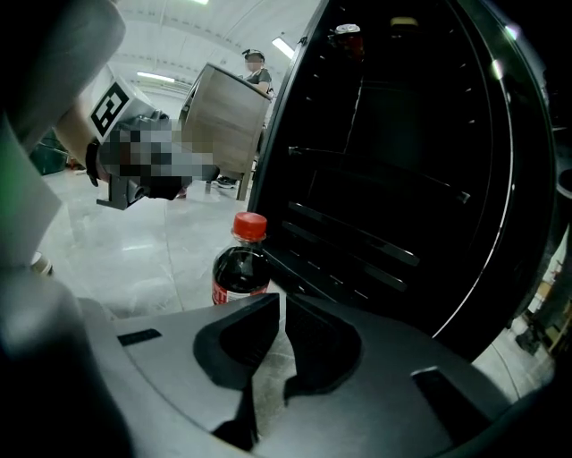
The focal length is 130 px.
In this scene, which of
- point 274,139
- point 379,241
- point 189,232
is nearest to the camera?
point 379,241

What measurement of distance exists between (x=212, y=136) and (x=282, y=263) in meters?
0.759

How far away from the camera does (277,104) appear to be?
203 millimetres

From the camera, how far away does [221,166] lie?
2.342ft

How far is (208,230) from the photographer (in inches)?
15.19

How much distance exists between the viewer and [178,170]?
4.57 inches

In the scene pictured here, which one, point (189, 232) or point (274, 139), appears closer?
point (274, 139)

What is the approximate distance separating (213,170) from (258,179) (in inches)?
4.62

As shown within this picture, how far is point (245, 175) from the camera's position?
0.855 m

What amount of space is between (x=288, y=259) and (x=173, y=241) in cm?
28.0

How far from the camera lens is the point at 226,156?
70.5cm

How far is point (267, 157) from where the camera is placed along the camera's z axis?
0.763 feet

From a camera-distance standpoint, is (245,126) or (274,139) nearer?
(274,139)

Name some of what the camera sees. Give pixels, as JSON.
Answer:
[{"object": "bottle", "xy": [239, 267]}]

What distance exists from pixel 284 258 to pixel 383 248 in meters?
0.160

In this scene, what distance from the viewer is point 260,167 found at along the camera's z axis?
241 millimetres

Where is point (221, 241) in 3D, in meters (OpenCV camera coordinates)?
(-0.174, 0.041, 0.348)

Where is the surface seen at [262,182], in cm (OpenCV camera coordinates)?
(-4.3, -8.2, 24.9)
